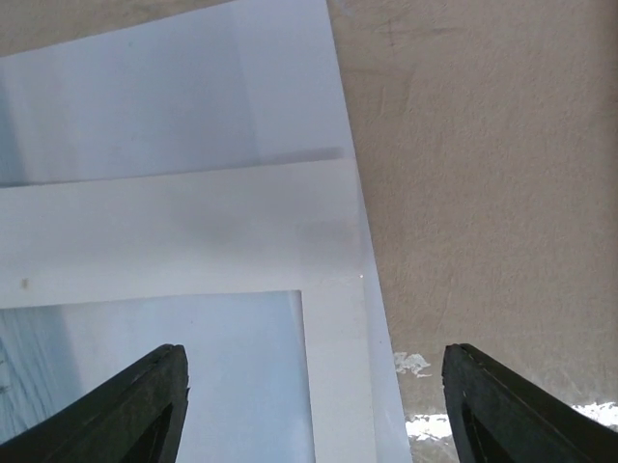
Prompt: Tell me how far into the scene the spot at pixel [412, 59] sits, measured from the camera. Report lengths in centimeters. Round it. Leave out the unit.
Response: 15

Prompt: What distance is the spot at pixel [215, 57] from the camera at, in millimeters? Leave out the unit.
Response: 150

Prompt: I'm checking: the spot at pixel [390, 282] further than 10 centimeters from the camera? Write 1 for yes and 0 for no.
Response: 1

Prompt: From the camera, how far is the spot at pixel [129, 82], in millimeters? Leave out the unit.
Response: 153

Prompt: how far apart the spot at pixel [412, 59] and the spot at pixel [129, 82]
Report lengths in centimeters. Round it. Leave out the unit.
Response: 11

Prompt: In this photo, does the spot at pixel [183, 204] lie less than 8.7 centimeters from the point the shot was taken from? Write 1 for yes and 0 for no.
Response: 0

